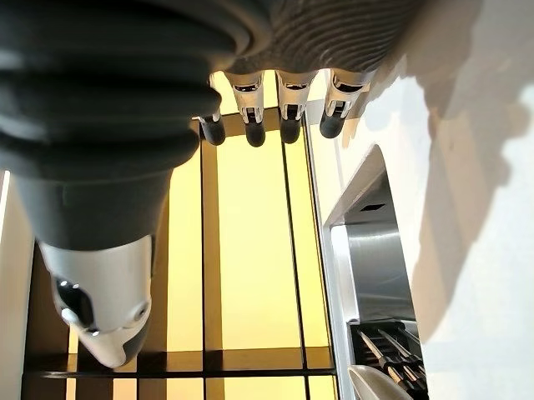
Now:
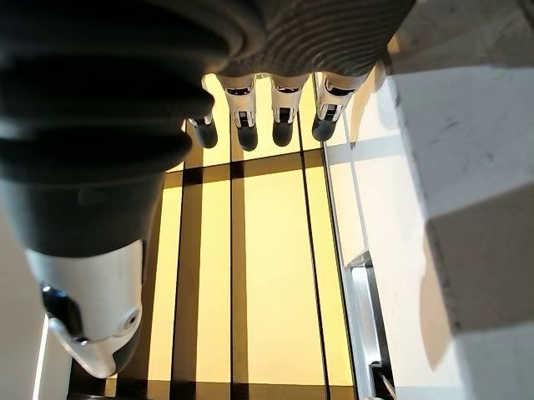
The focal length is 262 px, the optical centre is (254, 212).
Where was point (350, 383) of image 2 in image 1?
[327, 344]
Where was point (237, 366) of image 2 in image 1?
[210, 333]
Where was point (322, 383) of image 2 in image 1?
[298, 345]
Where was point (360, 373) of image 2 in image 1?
[337, 332]
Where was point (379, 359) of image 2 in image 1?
[357, 317]
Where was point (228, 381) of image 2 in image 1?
[200, 349]
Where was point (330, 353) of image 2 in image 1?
[306, 316]
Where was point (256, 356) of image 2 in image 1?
[230, 322]
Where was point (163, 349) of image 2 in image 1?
hidden
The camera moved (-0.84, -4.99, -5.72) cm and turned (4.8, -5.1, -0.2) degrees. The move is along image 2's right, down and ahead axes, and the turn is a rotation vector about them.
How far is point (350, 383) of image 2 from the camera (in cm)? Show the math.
In image 1: (327, 344)
Lens distortion: small
Without the rotation = (327, 344) rotated by (-4.8, 5.1, 0.2) degrees = (357, 378)
Disparity in x = 357 - 350 = 7 px, too small to triangulate
Estimated depth: about 67.0 cm
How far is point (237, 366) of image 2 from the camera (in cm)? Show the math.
In image 1: (210, 333)
Lens distortion: small
Without the rotation = (210, 333) rotated by (-4.8, 5.1, 0.2) degrees = (232, 359)
Disparity in y = 359 - 366 = -7 px, too small to triangulate
Estimated depth: about 75.6 cm
